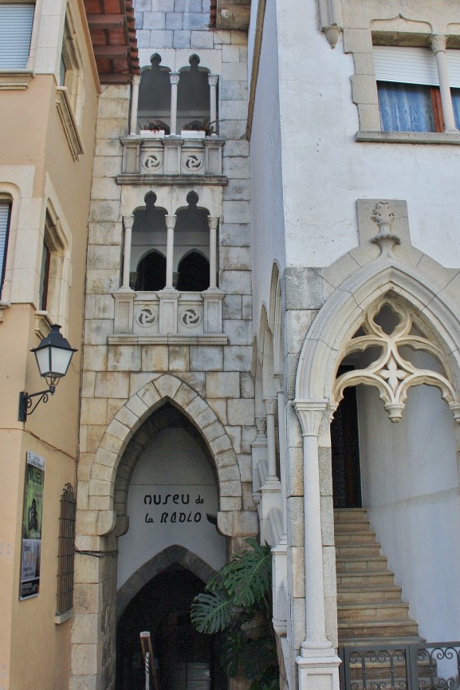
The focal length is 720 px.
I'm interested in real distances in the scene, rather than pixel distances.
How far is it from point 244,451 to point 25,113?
4.81 metres

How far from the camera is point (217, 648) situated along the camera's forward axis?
1191cm

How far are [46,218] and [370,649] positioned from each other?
5330mm

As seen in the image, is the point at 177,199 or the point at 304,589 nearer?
the point at 304,589

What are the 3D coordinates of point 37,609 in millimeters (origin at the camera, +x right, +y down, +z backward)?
(-1896, 2593, -7005)

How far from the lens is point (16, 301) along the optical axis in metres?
6.86

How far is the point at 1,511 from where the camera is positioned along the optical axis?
635cm

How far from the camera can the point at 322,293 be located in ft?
20.0

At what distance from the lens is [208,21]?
37.3ft

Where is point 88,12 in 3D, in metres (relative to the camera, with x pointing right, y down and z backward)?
(-1.92, -4.52, -9.74)

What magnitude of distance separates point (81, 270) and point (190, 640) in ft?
22.4

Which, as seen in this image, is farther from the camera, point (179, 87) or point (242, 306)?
point (179, 87)

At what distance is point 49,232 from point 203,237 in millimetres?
3573

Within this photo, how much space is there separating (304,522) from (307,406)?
0.91 metres

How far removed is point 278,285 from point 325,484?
214 centimetres

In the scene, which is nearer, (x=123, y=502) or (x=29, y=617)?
(x=29, y=617)

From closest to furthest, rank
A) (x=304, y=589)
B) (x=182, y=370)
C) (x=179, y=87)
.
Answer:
(x=304, y=589)
(x=182, y=370)
(x=179, y=87)

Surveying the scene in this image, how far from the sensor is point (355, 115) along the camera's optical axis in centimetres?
665

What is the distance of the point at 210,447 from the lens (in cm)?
933

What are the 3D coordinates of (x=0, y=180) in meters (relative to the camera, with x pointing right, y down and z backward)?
(-2.34, -1.67, -7.27)

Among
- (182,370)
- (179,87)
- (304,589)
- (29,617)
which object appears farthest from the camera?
(179,87)

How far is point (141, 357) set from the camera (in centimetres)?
951

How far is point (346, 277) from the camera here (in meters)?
6.13
